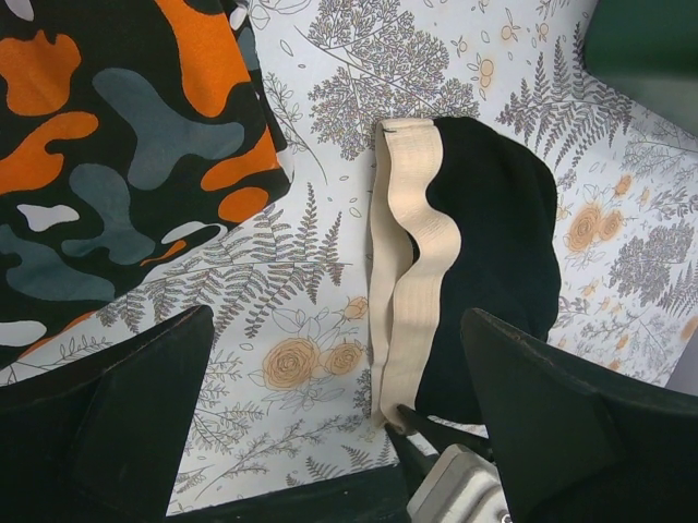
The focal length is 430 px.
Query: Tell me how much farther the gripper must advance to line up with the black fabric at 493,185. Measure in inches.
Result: 5.7 in.
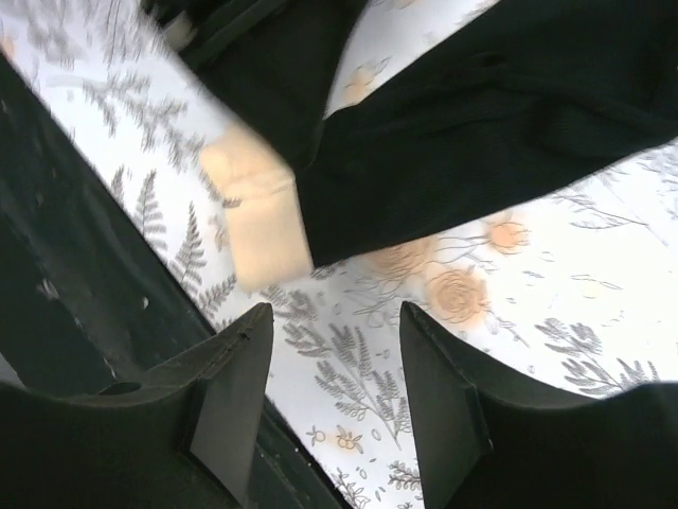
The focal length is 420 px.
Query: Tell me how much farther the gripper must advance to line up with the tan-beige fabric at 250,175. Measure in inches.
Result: 3.4 in.
